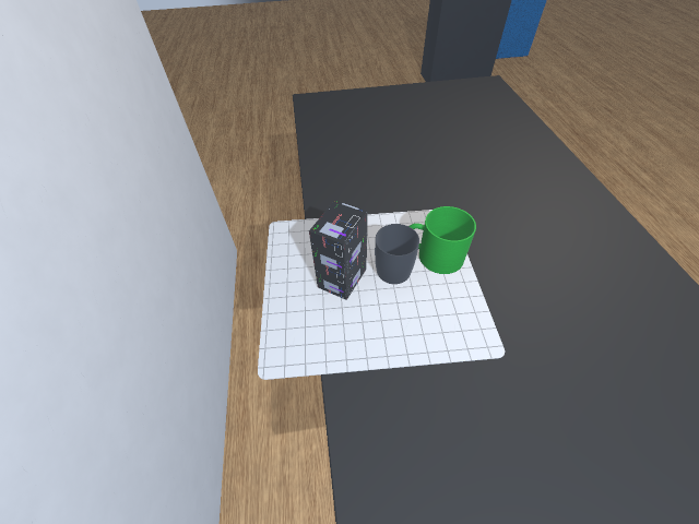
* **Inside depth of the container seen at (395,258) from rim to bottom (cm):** 8.3
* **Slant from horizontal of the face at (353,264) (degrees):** 90
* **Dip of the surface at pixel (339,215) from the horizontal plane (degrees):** 0
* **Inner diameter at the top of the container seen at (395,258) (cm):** 7.2
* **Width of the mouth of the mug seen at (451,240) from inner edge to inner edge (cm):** 8.2
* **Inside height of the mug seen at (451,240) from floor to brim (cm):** 8.8
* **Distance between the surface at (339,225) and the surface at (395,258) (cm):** 11.4
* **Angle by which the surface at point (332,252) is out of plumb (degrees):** 0
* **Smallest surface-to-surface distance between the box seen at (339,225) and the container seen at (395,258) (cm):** 1.4
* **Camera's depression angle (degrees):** 51
